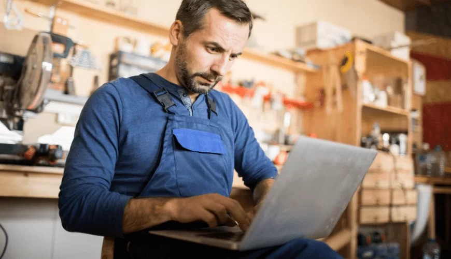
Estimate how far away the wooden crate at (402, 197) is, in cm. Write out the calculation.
Endpoints: (390, 197), (417, 197)
Actual size ≈ 21.9 cm
Size in pixels = 417 - 390 = 27 px
Focal length ≈ 410 px
Distance = focal length · actual size / size in pixels = 410 · 21.9 / 27 = 332.6 cm
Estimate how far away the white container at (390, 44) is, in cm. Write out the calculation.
Endpoints: (373, 38), (409, 58)
Actual size ≈ 39.3 cm
Size in pixels = √((409 - 373)² + (58 - 38)²) = 41 px
Distance = focal length · actual size / size in pixels = 410 · 39.3 / 41 = 393.0 cm
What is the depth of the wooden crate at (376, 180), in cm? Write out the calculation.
Endpoints: (362, 181), (390, 182)
Actual size ≈ 21.7 cm
Size in pixels = √((390 - 362)² + (182 - 181)²) = 28 px
Distance = focal length · actual size / size in pixels = 410 · 21.7 / 28 = 317.8 cm
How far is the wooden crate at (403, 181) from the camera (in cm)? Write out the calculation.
Endpoints: (390, 180), (414, 181)
Actual size ≈ 19.9 cm
Size in pixels = √((414 - 390)² + (181 - 180)²) = 24 px
Distance = focal length · actual size / size in pixels = 410 · 19.9 / 24 = 340.0 cm
